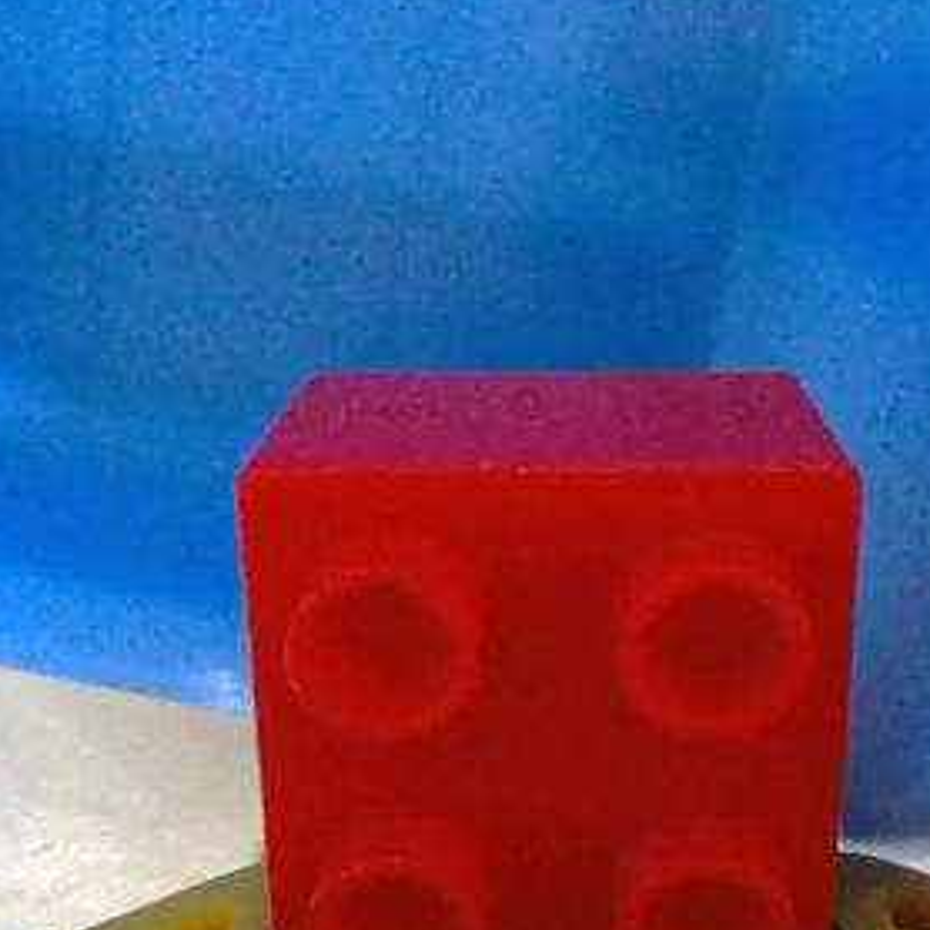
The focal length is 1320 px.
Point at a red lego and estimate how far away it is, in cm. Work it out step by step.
Location: (550, 603)
Edges: (265, 807), (838, 807)
Span in the image = 838 - 265 = 573 px
Physical span: about 3.0 cm
Depth = focal length * physical span / span in the image = 1320 * 3.0 / 573 = 6.9 cm
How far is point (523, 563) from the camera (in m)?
0.065
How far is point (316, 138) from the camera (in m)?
0.168
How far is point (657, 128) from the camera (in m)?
0.165
